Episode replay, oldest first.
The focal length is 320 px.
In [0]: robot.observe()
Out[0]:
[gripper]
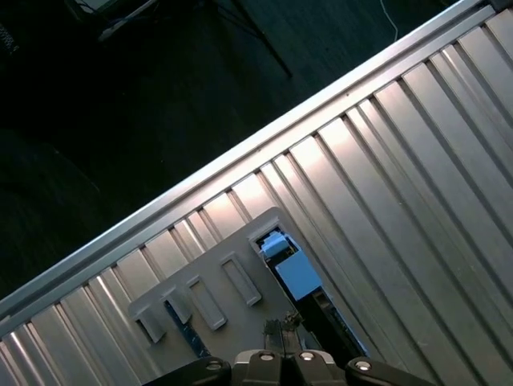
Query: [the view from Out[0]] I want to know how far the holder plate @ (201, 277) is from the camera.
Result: around 349 mm
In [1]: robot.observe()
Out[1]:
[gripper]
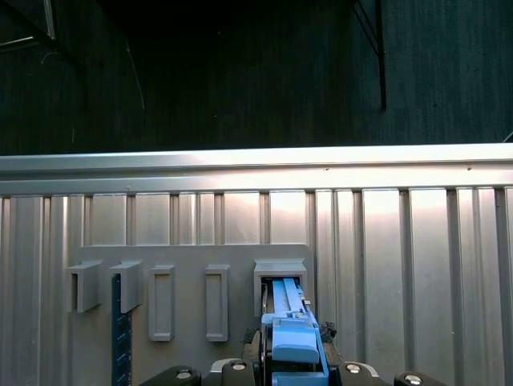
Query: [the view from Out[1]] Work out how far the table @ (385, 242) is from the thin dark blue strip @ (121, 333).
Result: around 229 mm
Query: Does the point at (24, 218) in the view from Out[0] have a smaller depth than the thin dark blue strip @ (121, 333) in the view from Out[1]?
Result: nope
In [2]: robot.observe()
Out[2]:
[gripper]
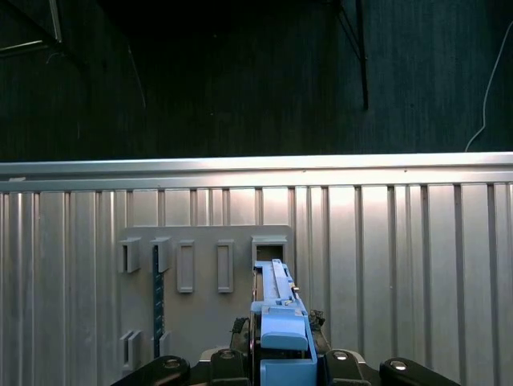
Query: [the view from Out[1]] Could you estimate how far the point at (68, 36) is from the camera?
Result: around 1096 mm
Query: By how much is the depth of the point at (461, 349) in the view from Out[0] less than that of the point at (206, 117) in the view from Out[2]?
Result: 861 mm
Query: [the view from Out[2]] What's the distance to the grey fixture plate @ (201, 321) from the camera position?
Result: around 374 mm
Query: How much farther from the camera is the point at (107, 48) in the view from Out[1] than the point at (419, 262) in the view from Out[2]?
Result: 712 mm
